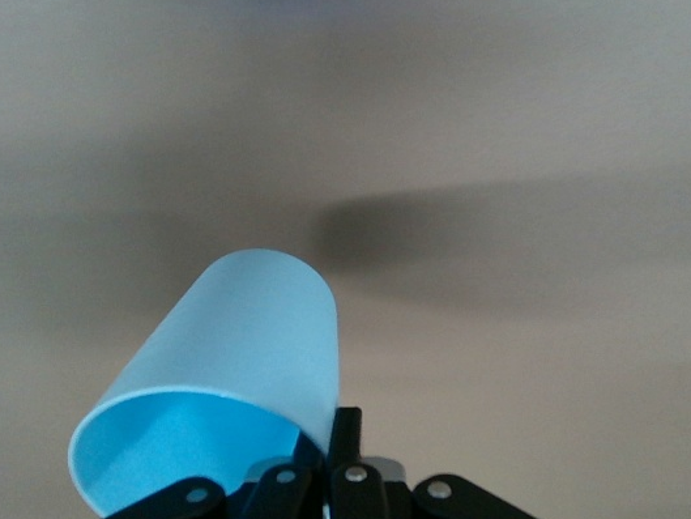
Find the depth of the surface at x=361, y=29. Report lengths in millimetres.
Approximately 184 millimeters
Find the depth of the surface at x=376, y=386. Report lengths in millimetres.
Approximately 296 millimeters
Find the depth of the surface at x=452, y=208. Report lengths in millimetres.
Approximately 222 millimeters
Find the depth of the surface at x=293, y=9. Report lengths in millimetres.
Approximately 183 millimeters
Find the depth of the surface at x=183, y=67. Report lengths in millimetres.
Approximately 201 millimeters
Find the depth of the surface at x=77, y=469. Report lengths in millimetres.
Approximately 145 millimeters
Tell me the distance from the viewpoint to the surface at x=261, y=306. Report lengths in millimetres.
Approximately 162 millimeters
